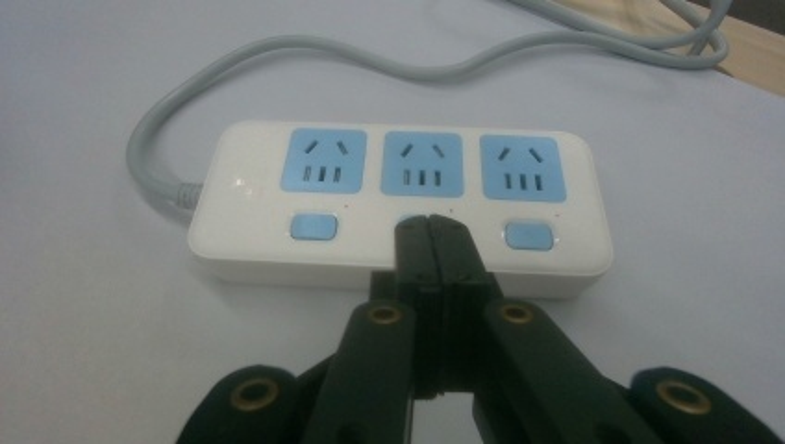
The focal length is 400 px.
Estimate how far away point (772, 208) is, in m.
0.196
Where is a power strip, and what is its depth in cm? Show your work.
Position in the image: (315, 185)
Edge pixels: (200, 199), (603, 216)
Span in the image = sqrt((603 - 200)^2 + (216 - 199)^2) = 403 px
Physical span: about 16.4 cm
Depth = focal length * physical span / span in the image = 400 * 16.4 / 403 = 16.3 cm
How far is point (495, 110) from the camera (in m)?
0.228
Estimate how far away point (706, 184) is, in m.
0.203
